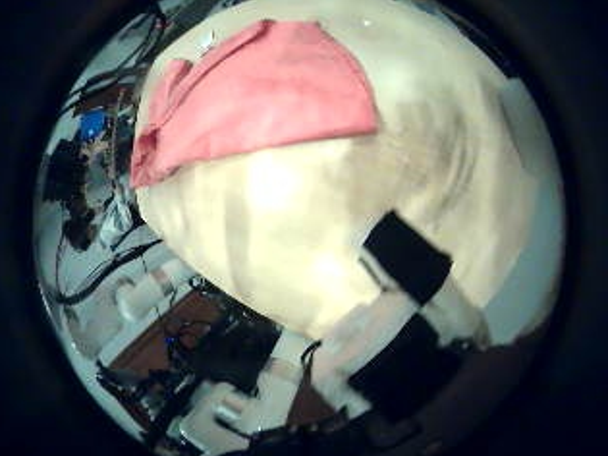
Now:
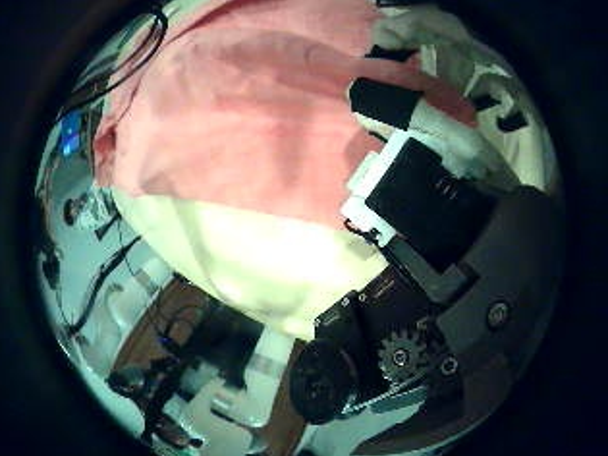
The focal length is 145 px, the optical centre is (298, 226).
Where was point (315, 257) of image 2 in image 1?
[342, 219]
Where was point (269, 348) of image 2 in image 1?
[287, 351]
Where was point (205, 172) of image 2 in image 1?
[260, 158]
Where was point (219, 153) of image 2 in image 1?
[275, 143]
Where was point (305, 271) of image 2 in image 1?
[334, 235]
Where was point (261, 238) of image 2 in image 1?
[299, 207]
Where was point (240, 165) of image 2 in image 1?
[290, 150]
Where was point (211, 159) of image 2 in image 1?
[268, 148]
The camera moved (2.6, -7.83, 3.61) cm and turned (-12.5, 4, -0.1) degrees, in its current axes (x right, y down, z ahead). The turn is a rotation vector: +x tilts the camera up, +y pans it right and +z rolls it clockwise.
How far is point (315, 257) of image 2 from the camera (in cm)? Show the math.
In image 1: (342, 219)
Lens distortion: small
Without the rotation = (342, 219) rotated by (12.5, -4, 0.1) degrees = (332, 187)
Disparity in y = 187 - 257 = -70 px
Pixels from centre = 187 - 226 = -39 px
Depth = (focal length * move down - pixels from centre * move ahead) / disparity = (145 * (-7.83) - (-39) * 3.61) / (-70) = (-1135.35 - (-140.79)) / (-70) = -994.56 / (-70) = 14.2 cm
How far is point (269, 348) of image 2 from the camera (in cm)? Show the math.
In image 1: (287, 351)
Lens distortion: too large to triangulate
Depth by eye: about 29.3 cm
